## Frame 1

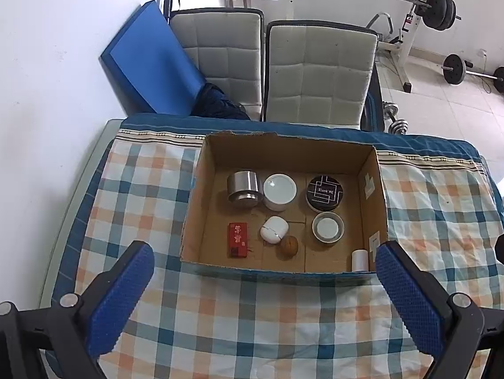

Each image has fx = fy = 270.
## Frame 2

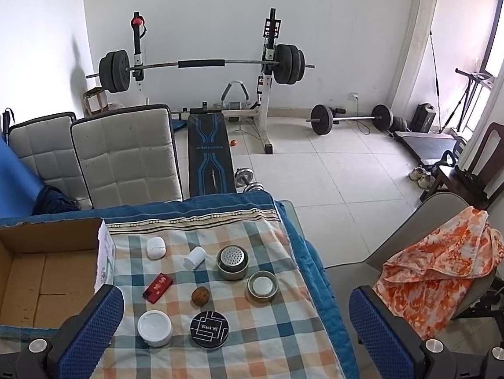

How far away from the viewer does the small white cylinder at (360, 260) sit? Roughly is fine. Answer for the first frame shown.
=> Around 0.46 m.
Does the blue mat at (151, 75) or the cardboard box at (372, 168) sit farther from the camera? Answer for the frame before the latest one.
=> Looks like the blue mat.
